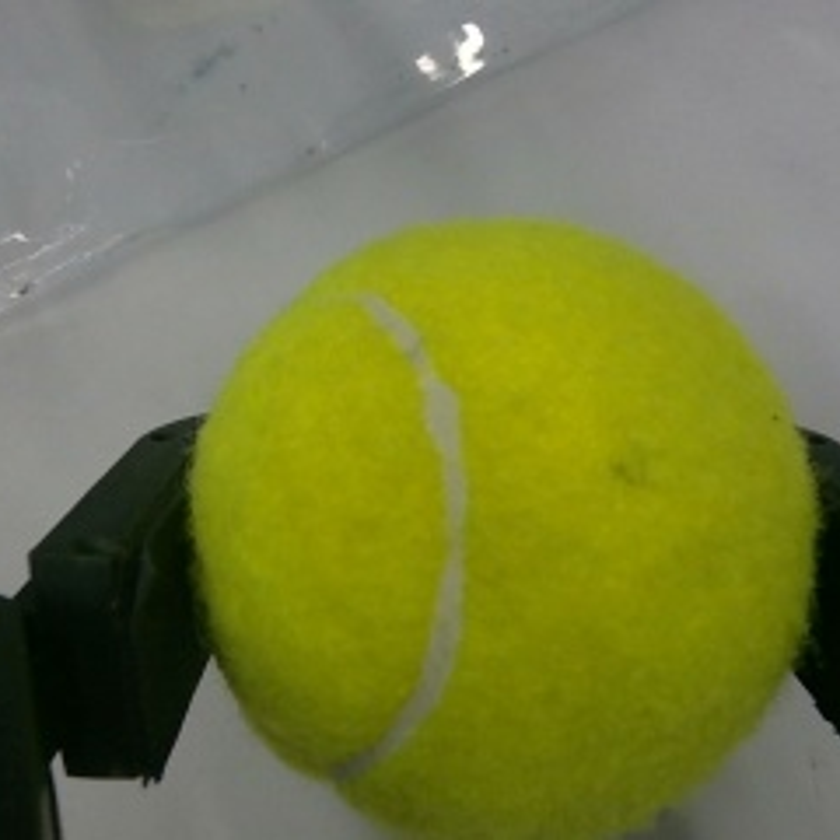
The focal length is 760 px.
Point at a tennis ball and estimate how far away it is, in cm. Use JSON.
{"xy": [502, 481], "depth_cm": 6.1}
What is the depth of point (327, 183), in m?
0.155
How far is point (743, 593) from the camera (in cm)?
6.4
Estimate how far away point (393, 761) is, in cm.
6.2
